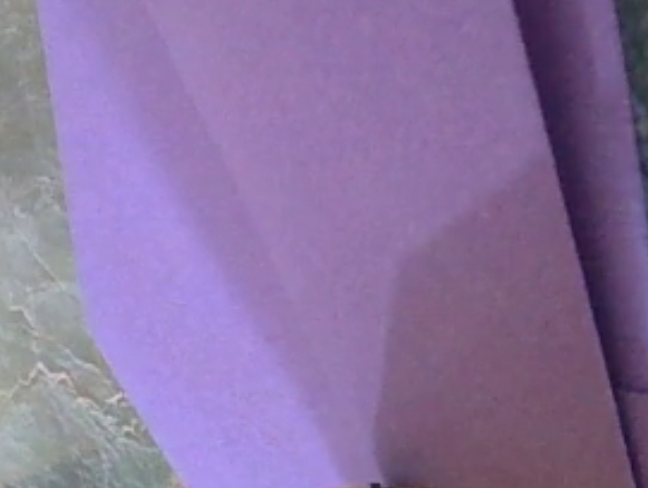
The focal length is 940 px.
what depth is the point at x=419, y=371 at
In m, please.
0.083 m
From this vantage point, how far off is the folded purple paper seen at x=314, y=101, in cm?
8.3 cm
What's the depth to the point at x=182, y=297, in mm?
116 mm
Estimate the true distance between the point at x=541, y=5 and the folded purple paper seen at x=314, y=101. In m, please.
0.024 m
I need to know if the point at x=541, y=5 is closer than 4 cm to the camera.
No
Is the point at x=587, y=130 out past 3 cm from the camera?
Yes
